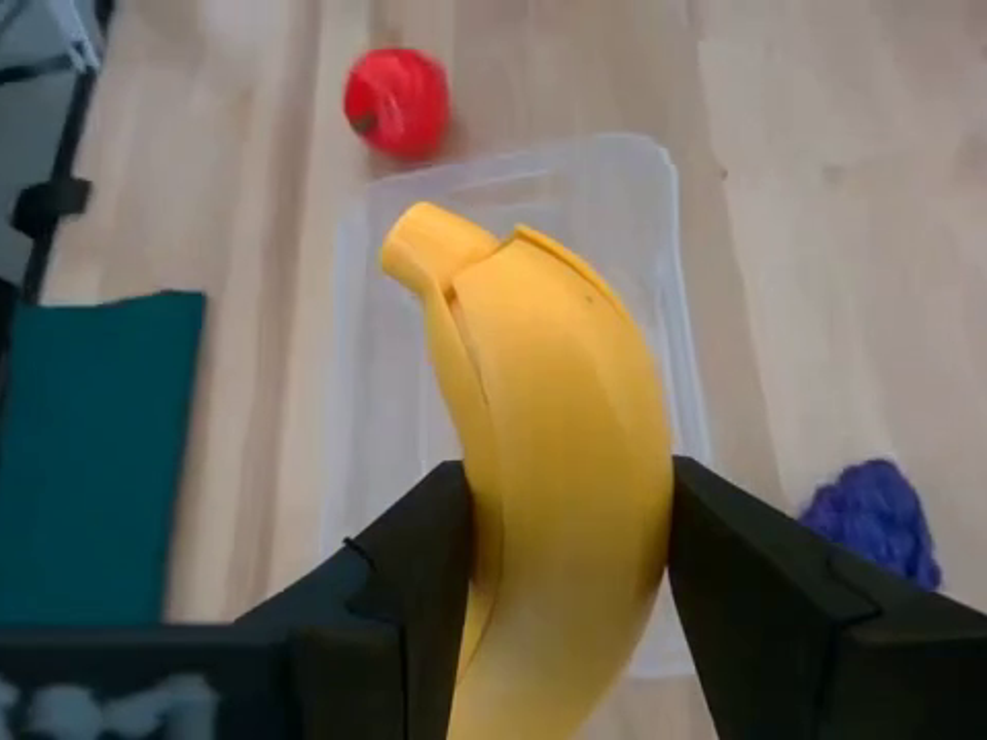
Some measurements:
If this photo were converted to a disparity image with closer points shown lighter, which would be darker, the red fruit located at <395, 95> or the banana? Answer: The red fruit
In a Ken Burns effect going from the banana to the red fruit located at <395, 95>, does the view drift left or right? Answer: Left
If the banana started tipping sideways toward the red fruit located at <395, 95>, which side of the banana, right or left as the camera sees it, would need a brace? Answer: Left
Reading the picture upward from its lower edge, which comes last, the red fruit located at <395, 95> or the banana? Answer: The red fruit
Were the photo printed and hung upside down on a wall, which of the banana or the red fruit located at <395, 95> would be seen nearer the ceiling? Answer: The banana
